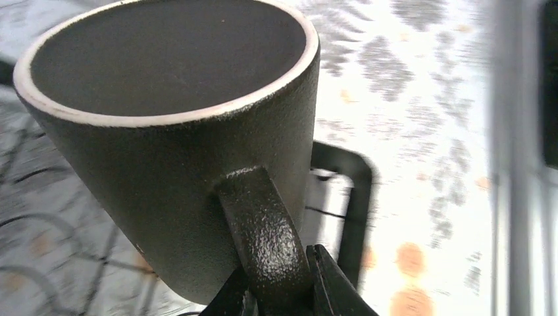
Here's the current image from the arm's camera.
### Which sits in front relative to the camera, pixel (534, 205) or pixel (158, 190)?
pixel (158, 190)

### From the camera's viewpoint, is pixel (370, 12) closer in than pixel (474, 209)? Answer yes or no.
No

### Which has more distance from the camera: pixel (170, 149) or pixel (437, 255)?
pixel (437, 255)

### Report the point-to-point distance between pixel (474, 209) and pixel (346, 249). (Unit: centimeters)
13.9

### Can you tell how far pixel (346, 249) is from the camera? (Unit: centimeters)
20.5

